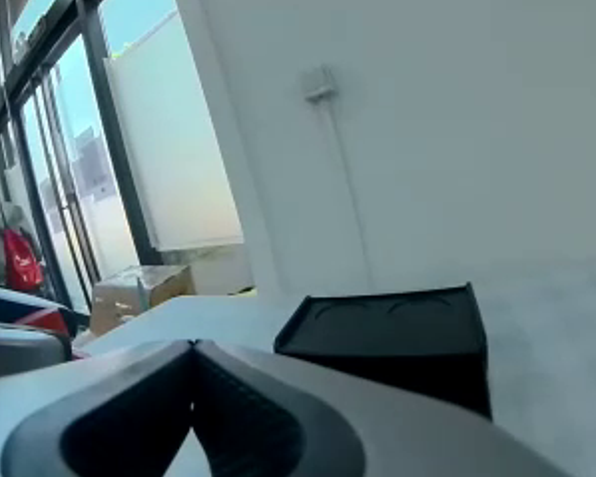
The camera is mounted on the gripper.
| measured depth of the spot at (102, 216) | 1.75 m |
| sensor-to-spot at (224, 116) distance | 0.88 m |
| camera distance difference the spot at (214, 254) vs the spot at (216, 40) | 0.78 m |
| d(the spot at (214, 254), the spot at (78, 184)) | 1.22 m |
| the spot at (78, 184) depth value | 1.77 m |
